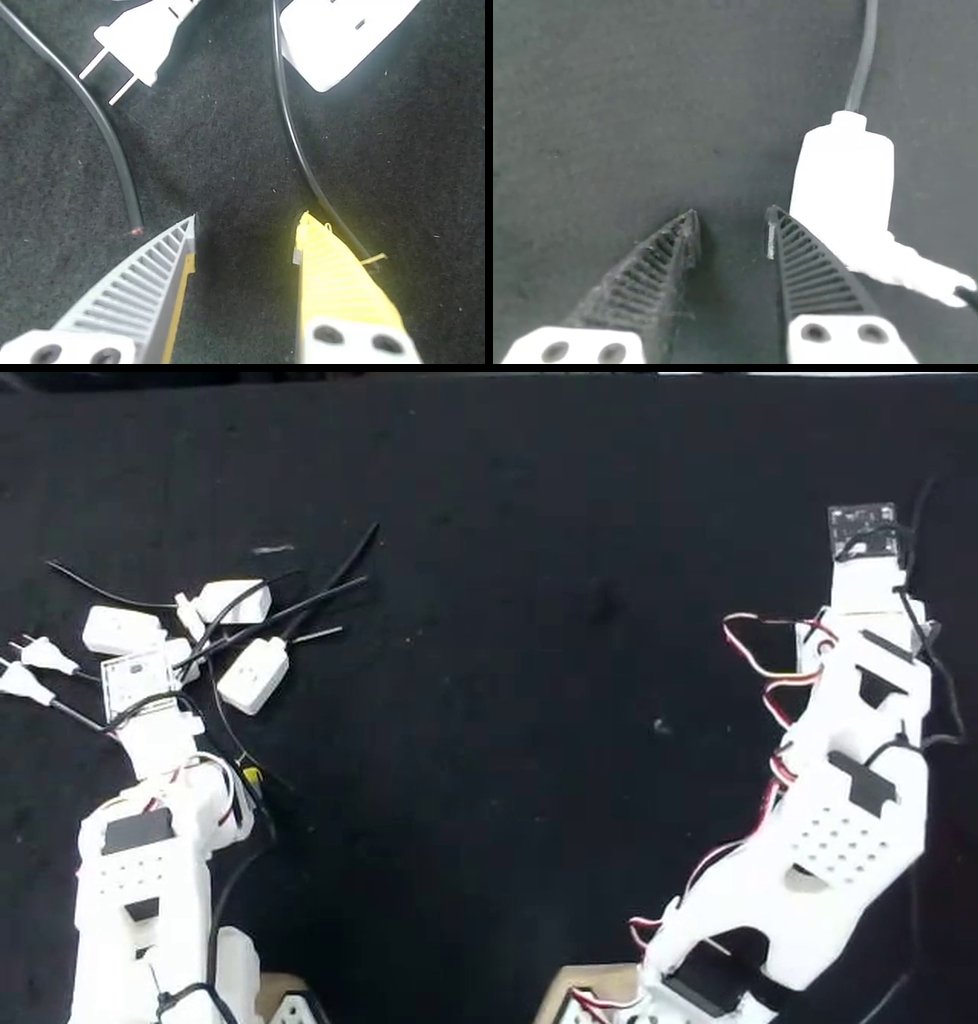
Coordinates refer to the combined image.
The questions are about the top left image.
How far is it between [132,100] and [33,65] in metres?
0.038

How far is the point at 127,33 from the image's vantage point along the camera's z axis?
0.363 ft

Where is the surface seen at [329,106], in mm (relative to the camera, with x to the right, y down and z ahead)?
(36, -27, 132)

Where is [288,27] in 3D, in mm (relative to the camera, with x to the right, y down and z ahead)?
(19, -53, 123)

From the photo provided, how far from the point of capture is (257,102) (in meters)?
0.130

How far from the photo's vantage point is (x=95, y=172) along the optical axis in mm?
129

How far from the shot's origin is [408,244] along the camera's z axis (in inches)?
5.27

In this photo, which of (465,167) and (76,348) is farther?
(465,167)

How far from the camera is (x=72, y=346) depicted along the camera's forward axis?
0.215 ft

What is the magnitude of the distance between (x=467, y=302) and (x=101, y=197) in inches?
5.79

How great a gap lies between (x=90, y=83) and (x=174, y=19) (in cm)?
4.1

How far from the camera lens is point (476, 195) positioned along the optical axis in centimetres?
13.5

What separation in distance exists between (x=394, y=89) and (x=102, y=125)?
111mm

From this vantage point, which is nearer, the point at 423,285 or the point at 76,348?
the point at 76,348

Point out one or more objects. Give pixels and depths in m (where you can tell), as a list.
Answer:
- white socket (341,35): 0.122 m
- two-prong plug (140,35): 0.112 m
- black cable (303,164)

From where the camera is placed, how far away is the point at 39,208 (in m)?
0.129

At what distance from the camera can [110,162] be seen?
12.9 centimetres
